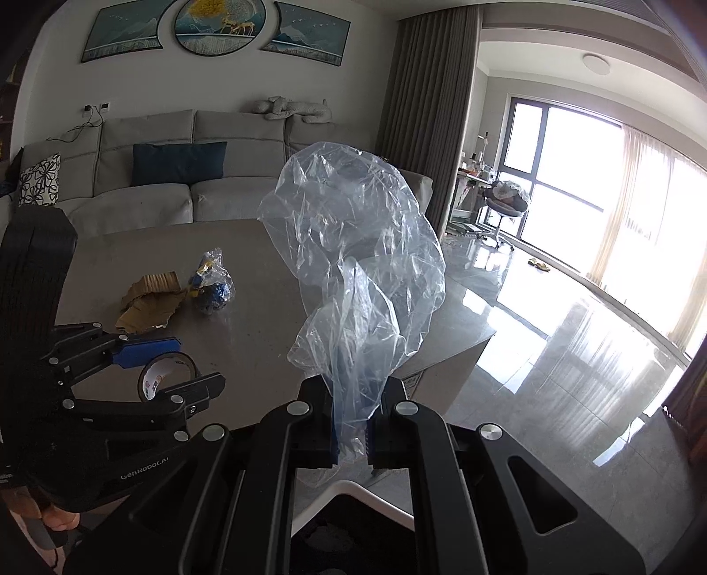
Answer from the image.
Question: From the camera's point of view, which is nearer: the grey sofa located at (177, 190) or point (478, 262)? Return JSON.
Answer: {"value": "grey sofa located at (177, 190)"}

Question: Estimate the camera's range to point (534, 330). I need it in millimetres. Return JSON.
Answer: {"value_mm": 1326}

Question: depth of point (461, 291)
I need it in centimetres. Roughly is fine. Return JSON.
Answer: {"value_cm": 56}

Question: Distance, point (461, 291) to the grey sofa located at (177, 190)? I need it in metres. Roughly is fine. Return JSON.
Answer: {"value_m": 1.38}

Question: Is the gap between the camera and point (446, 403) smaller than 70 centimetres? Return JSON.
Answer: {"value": true}

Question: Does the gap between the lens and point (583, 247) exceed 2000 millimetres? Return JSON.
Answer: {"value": true}

